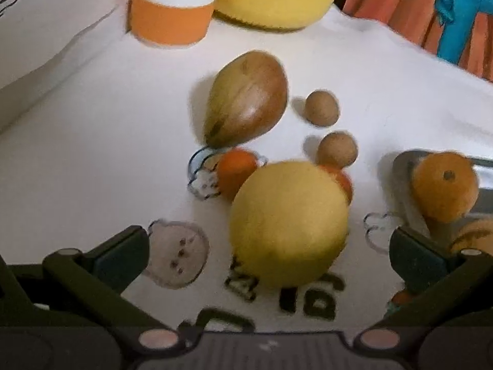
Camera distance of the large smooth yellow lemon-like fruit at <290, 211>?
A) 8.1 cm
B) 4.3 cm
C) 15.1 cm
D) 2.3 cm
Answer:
C) 15.1 cm
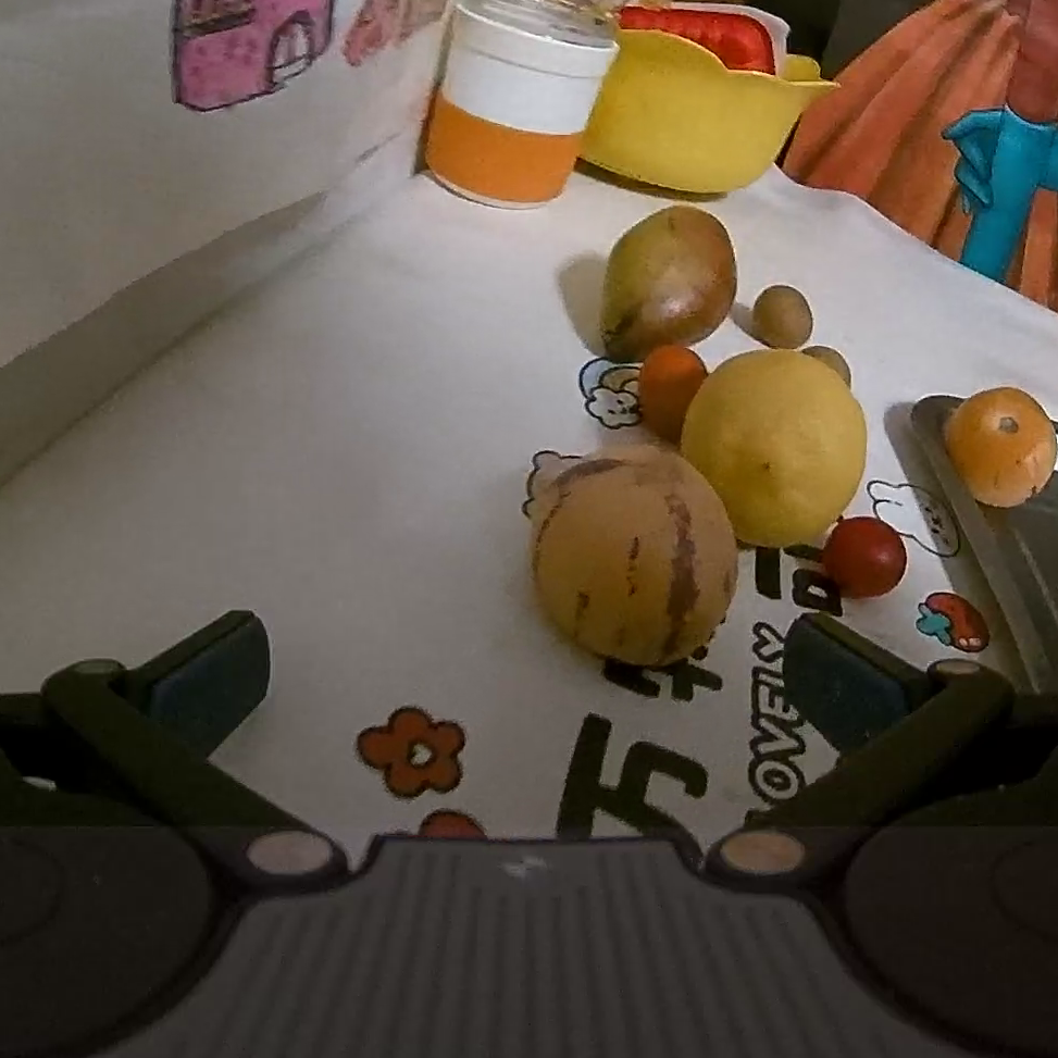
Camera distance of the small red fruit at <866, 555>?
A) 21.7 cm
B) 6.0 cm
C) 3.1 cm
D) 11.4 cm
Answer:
A) 21.7 cm
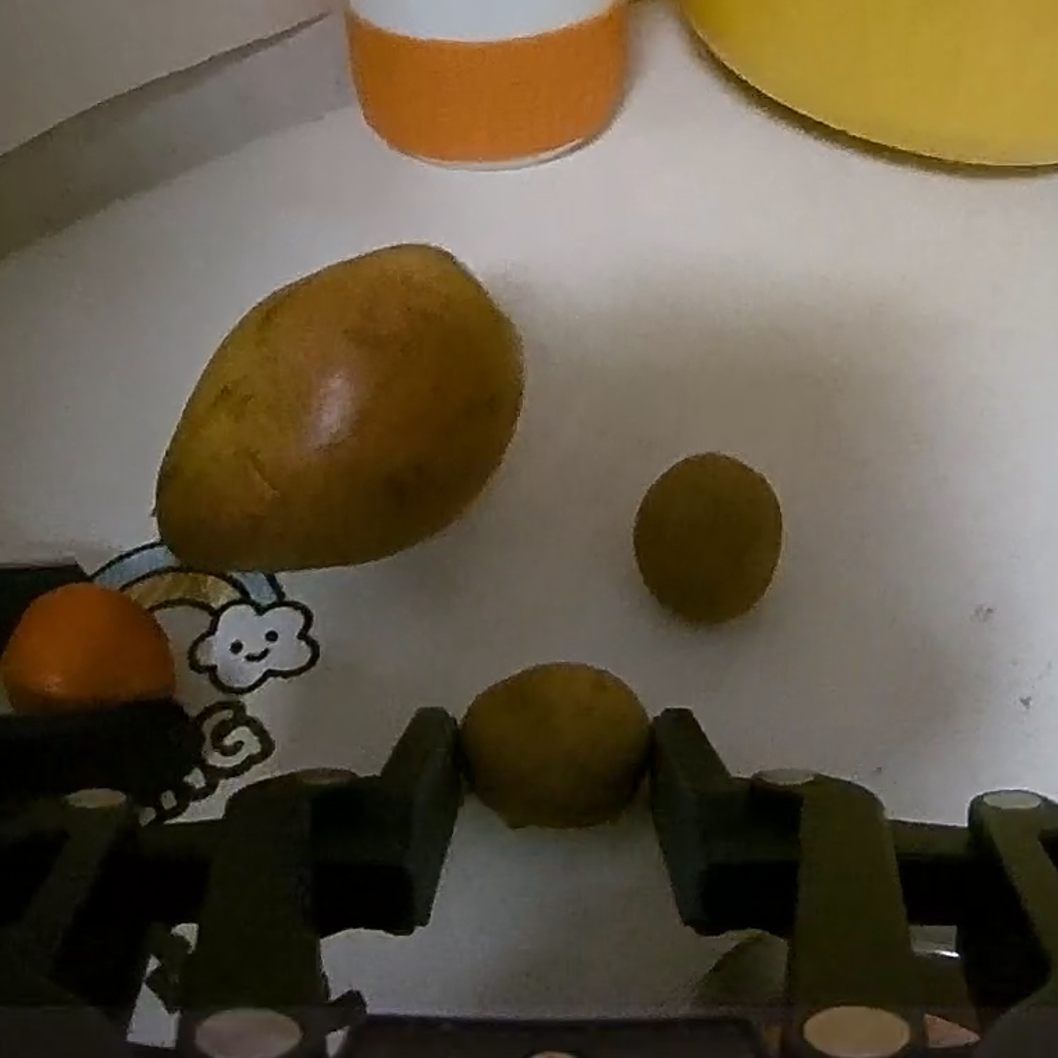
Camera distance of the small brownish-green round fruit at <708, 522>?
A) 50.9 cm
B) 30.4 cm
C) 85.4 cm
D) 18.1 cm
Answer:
D) 18.1 cm
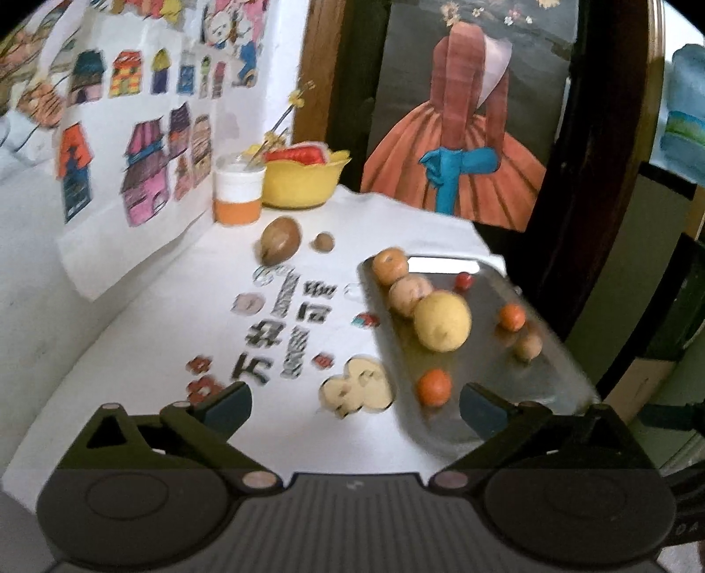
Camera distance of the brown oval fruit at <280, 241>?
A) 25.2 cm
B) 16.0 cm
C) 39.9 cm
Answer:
C) 39.9 cm
